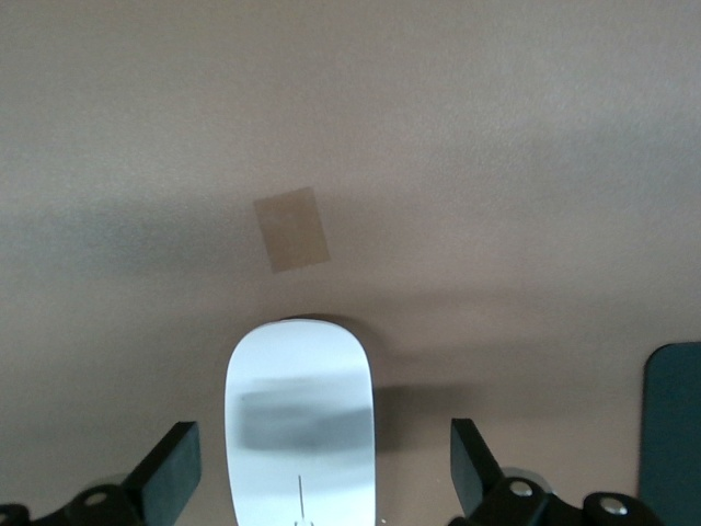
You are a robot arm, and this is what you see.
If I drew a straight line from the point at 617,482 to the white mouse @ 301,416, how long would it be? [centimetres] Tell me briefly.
About 14.3 cm.
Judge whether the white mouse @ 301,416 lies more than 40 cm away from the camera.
nope
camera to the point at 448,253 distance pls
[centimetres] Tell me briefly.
The point at 448,253 sits about 16.9 cm away.
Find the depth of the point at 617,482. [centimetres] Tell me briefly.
Its depth is about 18.6 cm.
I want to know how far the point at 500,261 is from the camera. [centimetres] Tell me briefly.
Around 16.9 cm.
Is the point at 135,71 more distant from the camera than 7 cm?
yep
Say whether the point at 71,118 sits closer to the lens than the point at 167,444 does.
nope
